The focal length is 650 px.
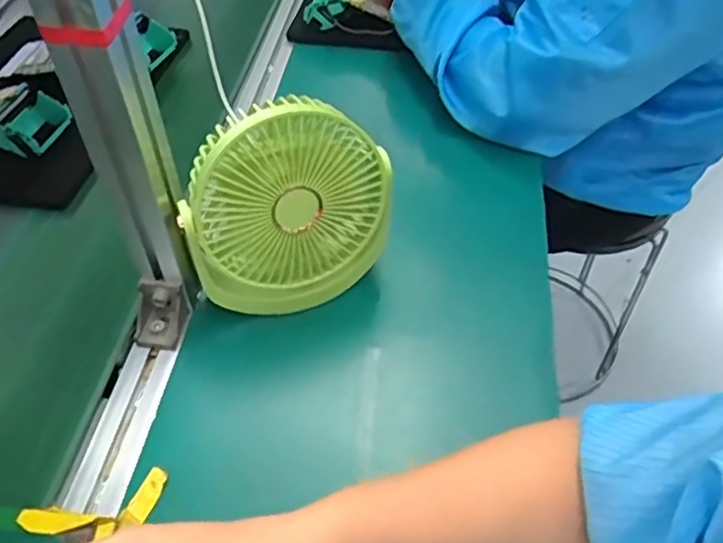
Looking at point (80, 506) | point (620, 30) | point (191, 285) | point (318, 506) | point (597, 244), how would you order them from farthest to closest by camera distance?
point (597, 244) > point (620, 30) > point (191, 285) > point (80, 506) > point (318, 506)

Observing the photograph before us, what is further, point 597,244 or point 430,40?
point 597,244

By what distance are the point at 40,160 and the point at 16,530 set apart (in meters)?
0.41

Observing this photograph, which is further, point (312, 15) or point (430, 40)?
point (312, 15)

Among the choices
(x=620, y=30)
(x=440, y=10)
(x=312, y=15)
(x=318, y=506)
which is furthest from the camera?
(x=312, y=15)

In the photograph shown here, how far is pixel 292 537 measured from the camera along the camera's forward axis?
29.5cm

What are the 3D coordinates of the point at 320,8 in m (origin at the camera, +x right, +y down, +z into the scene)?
(-0.053, -0.332, 0.817)

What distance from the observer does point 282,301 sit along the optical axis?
0.54 m

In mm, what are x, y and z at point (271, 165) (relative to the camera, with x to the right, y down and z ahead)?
(-64, -75, 456)

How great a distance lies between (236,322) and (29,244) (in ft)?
0.84

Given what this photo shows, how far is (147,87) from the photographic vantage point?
413mm

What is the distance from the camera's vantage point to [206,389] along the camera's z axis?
0.57m

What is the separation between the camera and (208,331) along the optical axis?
1.825 feet

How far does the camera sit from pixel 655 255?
1.12 meters

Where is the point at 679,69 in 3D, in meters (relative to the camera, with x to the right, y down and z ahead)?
(0.326, -0.208, 0.689)

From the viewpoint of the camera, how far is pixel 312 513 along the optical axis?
306mm

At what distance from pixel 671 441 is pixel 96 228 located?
0.54 metres

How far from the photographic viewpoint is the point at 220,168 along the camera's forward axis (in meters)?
0.44

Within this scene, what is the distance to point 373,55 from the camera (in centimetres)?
78.2

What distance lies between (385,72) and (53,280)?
1.425 feet

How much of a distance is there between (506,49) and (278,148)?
0.973ft

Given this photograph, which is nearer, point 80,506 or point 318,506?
point 318,506

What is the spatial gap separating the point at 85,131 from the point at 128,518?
0.855 ft
